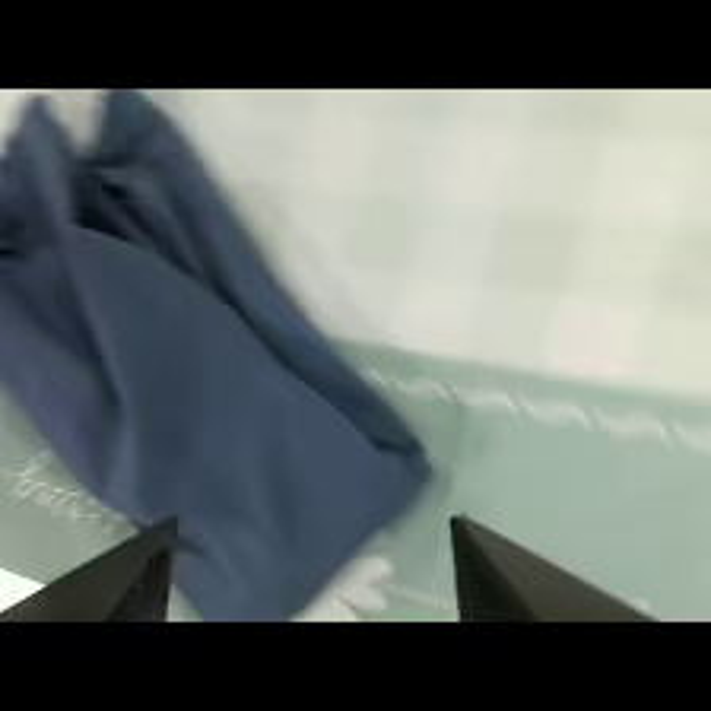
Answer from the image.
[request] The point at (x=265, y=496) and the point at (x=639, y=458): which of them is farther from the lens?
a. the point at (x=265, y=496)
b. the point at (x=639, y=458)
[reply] a
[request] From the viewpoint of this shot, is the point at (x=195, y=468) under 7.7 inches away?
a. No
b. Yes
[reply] a
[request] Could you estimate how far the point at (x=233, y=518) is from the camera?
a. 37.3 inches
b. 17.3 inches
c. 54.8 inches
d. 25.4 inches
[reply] b
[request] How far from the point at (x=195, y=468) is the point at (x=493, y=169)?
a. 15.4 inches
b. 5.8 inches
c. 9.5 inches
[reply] c
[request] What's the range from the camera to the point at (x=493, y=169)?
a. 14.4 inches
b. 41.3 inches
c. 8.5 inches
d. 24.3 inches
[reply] a
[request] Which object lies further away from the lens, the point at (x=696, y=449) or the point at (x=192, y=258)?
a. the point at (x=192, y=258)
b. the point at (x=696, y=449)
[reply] a
